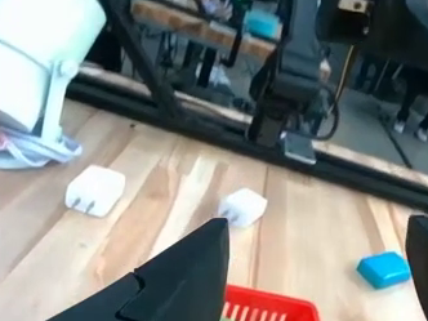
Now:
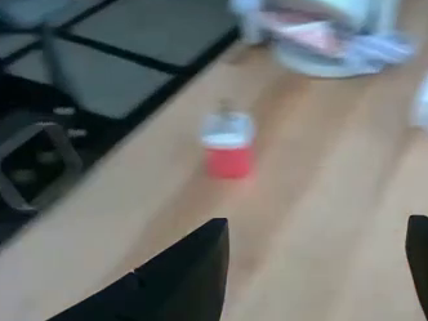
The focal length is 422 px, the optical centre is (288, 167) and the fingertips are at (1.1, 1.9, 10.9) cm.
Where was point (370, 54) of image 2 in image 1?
[34, 151]
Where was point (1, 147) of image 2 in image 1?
out of view
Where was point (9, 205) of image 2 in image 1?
out of view
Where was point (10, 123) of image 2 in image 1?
out of view
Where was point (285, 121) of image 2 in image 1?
out of view
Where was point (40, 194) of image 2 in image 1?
out of view
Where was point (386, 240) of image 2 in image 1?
[17, 292]
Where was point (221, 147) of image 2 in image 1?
out of view
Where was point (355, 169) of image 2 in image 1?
[2, 238]
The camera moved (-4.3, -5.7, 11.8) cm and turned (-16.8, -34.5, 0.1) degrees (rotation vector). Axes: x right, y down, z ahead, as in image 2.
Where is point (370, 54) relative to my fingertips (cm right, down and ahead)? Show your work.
Same point in image 1: (34, 151)
Lens distortion: small
Without the rotation = (34, 151) rotated by (16.8, 34.5, -0.1) degrees = (310, 31)
Parallax in x = 310 - 370 = -60 px
Pixels from centre = 310 - 288 = 22 px
Depth = (focal length * move right - pixels from centre * move ahead) / parallax = (422 * (-4.3) - 22 * 11.8) / (-60) = (-1814.6 - 259.6) / (-60) = -2074.2 / (-60) = 34.6 cm
Right of the camera = (x - centre x) * depth / focal length = (370 - 288) * 34.6 / 422 = 6.7 cm
Down from the camera = (y - centre y) * depth / focal length = (54 - 167) * 34.6 / 422 = -9.3 cm
From the fingertips = (right, down, depth) - fingertips = (6.7, -9.3, 34.6) - (1.1, 1.9, 10.9) = (5.6, -11.2, 23.7) cm
Is that point where the fingertips would close? no
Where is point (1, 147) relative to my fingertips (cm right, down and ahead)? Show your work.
Same point in image 1: out of view, so can't triangulate
Depth ≈ 23.1 cm
Right of the camera ≈ -15.9 cm
Down from the camera ≈ -1.1 cm
From the fingertips = (right, down, depth) - fingertips = (-15.9, -1.1, 23.1) - (1.1, 1.9, 10.9) = (-17.0, -3.0, 12.2) cm
Is that point where the fingertips would close? no
